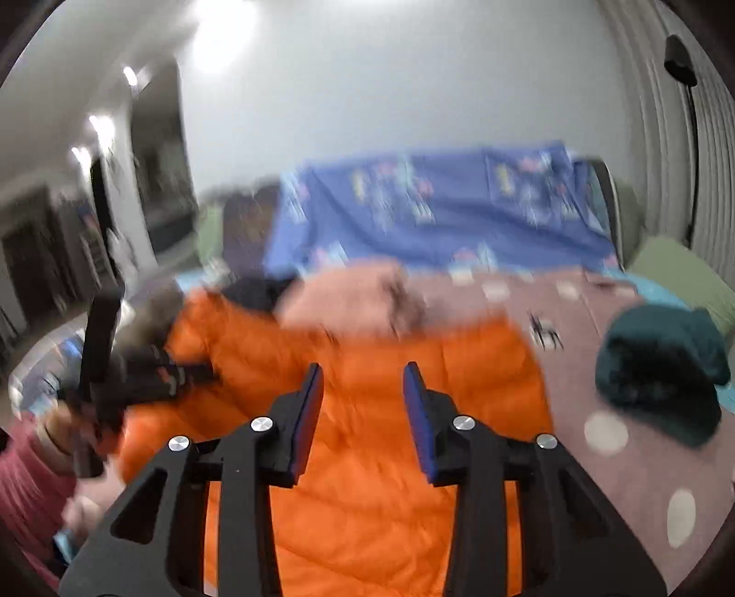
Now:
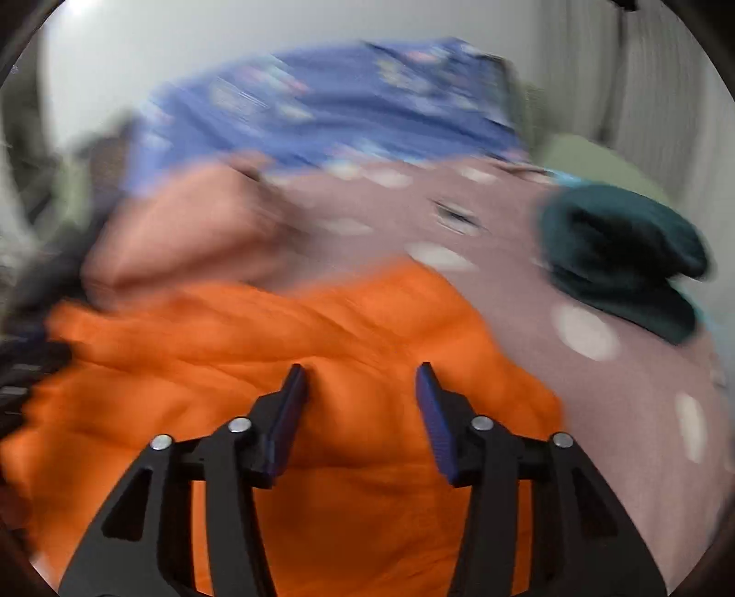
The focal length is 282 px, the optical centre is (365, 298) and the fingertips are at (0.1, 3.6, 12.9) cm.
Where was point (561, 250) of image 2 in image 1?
[602, 370]
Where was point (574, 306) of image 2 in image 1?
[605, 413]
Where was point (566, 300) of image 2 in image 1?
[602, 409]
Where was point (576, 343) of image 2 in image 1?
[593, 440]
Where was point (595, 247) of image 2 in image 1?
[627, 367]
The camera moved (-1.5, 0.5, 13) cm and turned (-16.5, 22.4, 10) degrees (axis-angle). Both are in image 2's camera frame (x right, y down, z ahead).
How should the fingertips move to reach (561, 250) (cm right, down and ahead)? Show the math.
Match in image 1: (602, 370)
Lens distortion: too large to triangulate
Estimated depth: about 23.5 cm
Right of the camera: about 20.1 cm
Down from the camera: about -4.8 cm
From the fingertips = (right, down, depth) - fingertips = (20.1, -4.8, 23.5) - (0.1, 3.6, 12.9) = (20.0, -8.4, 10.6) cm
Between the fingers? no
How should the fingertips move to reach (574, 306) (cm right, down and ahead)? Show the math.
Match in image 1: (605, 413)
Lens distortion: too large to triangulate
Estimated depth: about 23.1 cm
Right of the camera: about 21.5 cm
Down from the camera: about 0.8 cm
From the fingertips = (right, down, depth) - fingertips = (21.5, 0.8, 23.1) - (0.1, 3.6, 12.9) = (21.4, -2.8, 10.2) cm
Between the fingers? no
